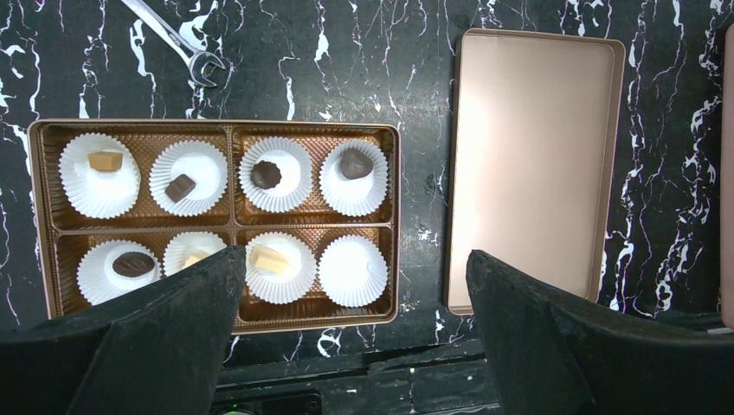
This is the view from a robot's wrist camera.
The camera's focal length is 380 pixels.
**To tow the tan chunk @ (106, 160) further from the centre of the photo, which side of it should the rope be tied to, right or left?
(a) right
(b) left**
b

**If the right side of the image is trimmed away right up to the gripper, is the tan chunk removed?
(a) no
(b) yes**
a

